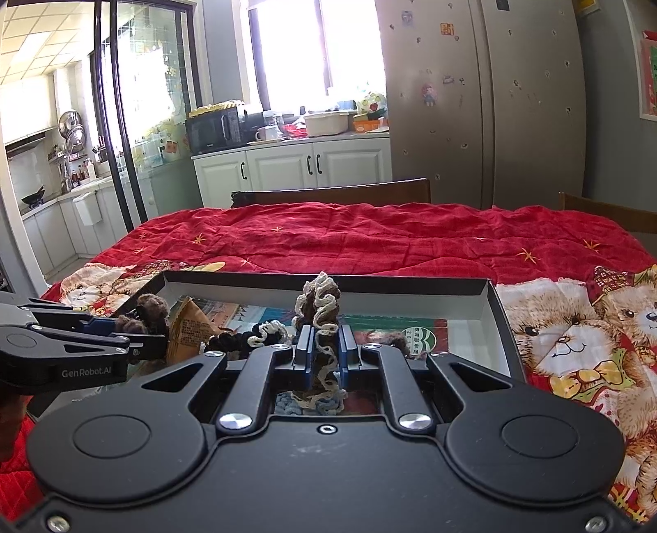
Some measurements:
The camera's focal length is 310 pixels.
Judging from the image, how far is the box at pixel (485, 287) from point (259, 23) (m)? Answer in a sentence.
Going straight from the box at pixel (485, 287) to point (259, 23) covers 2.469 m.

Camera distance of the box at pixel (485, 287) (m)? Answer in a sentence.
The box at pixel (485, 287) appears at a camera distance of 0.219 m.

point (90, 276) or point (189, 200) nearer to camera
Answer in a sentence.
In the depth comparison of point (90, 276) and point (189, 200), the closer one is point (90, 276).

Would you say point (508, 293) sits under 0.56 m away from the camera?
yes

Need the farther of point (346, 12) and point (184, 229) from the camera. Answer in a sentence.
In this photo, of point (346, 12) and point (184, 229), the more distant one is point (346, 12).

